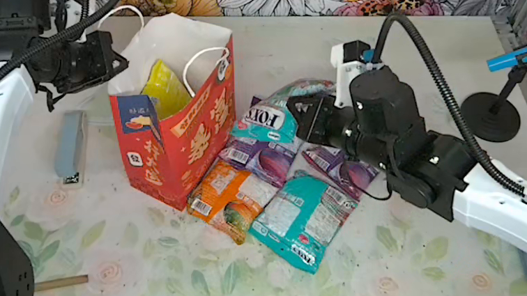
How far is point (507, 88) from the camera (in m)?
0.99
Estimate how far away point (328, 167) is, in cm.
96.5
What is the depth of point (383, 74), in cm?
60.7
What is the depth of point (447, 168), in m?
0.56
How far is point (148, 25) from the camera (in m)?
0.87
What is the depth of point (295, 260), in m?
0.87
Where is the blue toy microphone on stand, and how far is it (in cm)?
(488, 117), 104.9 cm
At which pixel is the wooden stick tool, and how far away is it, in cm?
(67, 281), 86.6 cm
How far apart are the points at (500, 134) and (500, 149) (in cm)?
3.1
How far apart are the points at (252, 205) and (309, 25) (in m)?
0.50
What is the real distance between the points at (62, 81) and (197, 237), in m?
0.38
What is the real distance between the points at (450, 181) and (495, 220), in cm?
5.4
